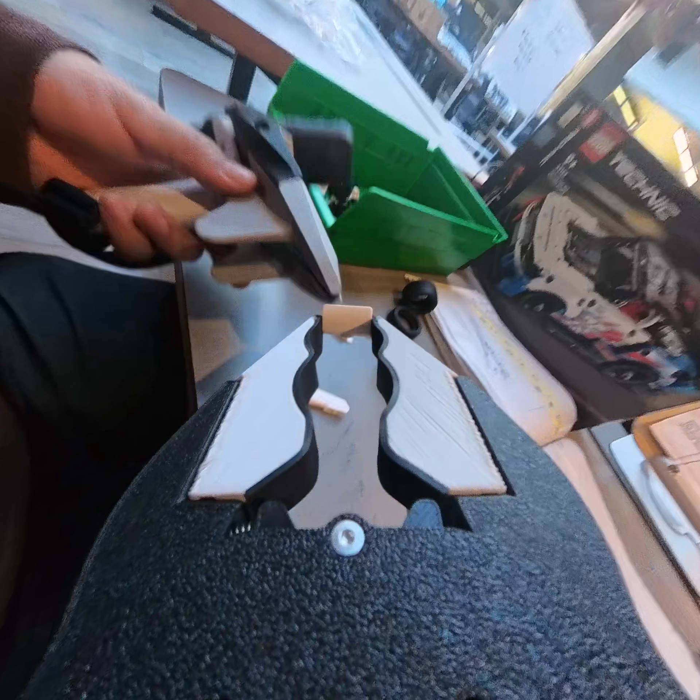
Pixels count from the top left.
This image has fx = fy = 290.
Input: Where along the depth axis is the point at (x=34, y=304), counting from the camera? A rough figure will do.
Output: Roughly 0.25 m.
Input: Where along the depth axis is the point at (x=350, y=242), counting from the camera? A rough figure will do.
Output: Roughly 0.32 m.
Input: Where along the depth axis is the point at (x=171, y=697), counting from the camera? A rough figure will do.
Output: Roughly 0.04 m.
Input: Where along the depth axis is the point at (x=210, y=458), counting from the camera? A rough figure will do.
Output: Roughly 0.07 m.
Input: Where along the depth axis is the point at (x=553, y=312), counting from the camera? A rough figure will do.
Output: Roughly 0.46 m.
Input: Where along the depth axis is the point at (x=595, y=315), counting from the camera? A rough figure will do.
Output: Roughly 0.42 m.
